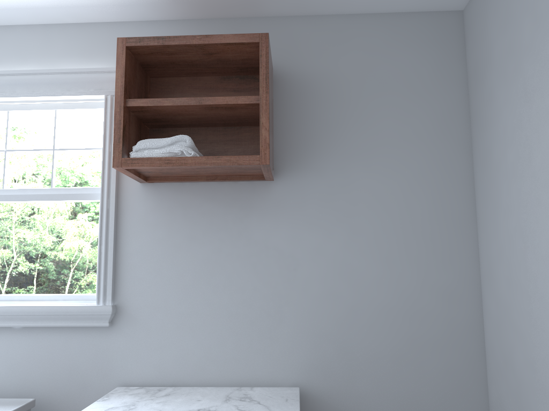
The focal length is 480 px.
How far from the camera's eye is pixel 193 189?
2284mm

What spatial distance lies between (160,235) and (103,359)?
628mm

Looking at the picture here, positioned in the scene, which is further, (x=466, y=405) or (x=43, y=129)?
(x=43, y=129)

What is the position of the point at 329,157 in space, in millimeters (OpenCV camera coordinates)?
(263, -230, 2274)

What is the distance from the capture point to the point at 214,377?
7.10ft

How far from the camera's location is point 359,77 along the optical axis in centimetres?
232

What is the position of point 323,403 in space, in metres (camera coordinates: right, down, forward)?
(0.22, 0.89, 2.13)

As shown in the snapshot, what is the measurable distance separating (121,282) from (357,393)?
1.20 metres

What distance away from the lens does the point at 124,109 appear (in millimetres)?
1986

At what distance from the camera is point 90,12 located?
233 cm

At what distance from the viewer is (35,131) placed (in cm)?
1444

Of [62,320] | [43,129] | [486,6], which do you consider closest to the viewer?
[486,6]

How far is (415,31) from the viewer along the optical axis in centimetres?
234

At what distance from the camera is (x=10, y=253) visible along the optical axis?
13164 millimetres

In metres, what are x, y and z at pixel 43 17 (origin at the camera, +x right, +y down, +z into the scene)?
(-1.16, -0.94, 2.38)

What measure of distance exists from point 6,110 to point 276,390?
6.38 feet

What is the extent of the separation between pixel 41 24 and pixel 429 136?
2.03m

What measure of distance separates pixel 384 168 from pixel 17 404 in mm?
1936

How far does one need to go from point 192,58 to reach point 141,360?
4.60ft

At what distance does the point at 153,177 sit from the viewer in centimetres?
226

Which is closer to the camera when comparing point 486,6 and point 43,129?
point 486,6

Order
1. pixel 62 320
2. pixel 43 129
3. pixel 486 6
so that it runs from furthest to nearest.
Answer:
pixel 43 129, pixel 62 320, pixel 486 6
